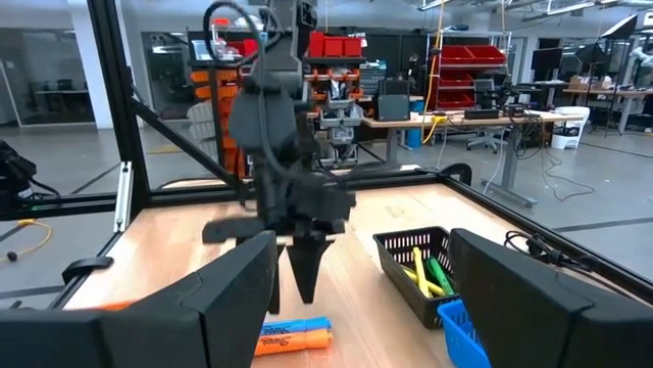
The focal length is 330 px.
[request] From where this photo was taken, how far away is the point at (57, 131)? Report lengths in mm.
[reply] 5318 mm
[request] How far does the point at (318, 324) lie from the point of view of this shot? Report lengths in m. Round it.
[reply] 0.36 m
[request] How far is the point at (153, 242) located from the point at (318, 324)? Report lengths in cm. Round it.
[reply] 37 cm
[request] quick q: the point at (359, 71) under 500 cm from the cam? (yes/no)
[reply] yes
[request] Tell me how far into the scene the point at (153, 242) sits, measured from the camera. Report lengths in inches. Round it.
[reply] 23 in
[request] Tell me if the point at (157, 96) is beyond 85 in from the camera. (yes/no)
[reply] yes
